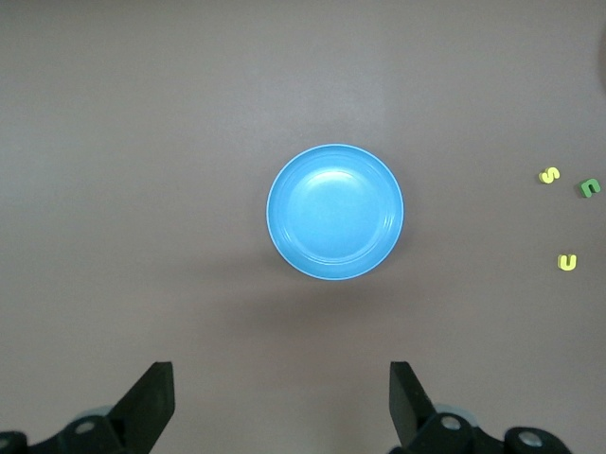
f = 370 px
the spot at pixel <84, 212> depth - 552 mm.
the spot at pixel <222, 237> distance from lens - 558 mm.
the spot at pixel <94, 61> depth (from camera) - 519 mm.
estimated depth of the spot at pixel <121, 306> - 575 mm.
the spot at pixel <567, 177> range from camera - 540 mm.
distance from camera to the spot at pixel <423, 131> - 532 mm.
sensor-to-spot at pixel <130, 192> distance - 547 mm.
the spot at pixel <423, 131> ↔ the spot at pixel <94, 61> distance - 484 mm.
